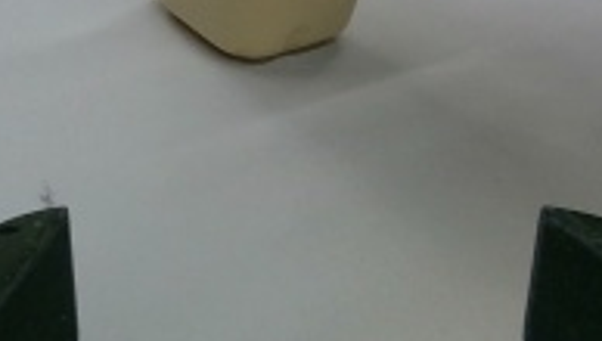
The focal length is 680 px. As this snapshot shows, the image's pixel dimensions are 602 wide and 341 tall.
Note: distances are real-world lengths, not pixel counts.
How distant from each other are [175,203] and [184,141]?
0.037 meters

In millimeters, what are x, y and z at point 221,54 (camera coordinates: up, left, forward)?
(55, 38, 323)

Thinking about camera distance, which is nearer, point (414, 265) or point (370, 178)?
point (414, 265)

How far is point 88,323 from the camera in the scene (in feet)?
0.624

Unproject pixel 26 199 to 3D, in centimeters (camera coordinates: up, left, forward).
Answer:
(-1.0, 9.3, 22.2)

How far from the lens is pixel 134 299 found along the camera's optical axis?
0.658 ft

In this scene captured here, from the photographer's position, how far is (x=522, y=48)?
39.7 cm

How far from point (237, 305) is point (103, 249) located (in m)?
0.047

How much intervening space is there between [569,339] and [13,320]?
71mm

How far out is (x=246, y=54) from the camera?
1.018 ft

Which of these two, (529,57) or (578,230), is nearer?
(578,230)

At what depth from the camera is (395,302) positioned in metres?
0.224

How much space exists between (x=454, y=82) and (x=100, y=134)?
0.182 m

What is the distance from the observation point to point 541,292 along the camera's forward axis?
99 mm

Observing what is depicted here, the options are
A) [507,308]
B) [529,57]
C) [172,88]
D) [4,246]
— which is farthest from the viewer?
[529,57]

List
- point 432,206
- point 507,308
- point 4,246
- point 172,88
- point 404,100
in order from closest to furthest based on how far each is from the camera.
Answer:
point 4,246, point 507,308, point 432,206, point 172,88, point 404,100

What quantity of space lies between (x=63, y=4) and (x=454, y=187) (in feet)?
0.676

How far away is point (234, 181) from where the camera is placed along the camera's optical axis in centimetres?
25.3

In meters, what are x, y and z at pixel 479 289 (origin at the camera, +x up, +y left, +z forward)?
(-0.042, -0.061, 0.237)

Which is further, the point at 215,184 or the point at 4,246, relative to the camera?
the point at 215,184

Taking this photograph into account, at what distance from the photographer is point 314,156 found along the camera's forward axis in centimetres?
27.7

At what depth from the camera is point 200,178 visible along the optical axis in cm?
25.1

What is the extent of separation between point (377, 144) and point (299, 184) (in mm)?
49
